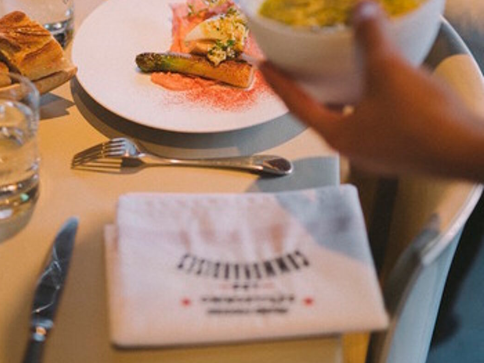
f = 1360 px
The distance between the lens and the folded white napkin is 1080 millimeters.
Lengthwise, the silverware on table @ column 139, row 157 comes in at around 195 millimeters.
From the lens, the small white bowl is about 1043 millimeters away.
From the viewpoint of this photo, the silverware on table @ column 139, row 157 is 1218 millimeters away.
